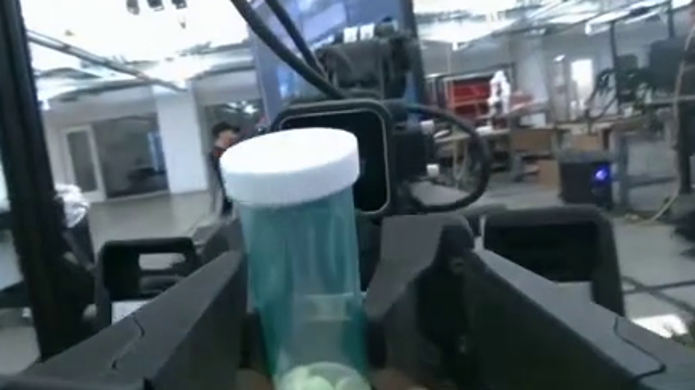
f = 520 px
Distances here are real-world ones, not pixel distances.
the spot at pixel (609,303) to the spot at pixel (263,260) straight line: 0.13 meters
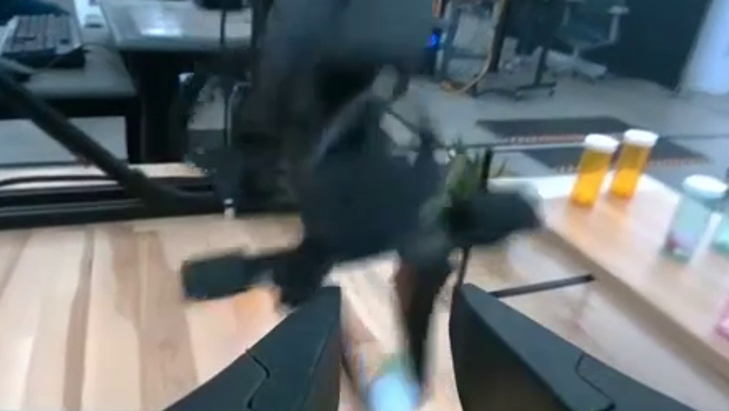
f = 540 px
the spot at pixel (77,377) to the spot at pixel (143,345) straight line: 0.06 meters
